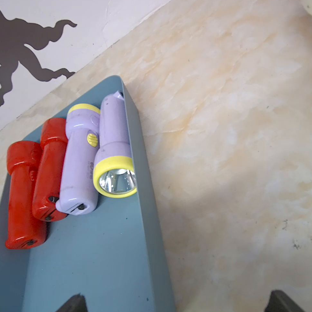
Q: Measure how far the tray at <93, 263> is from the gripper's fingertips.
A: 144 mm
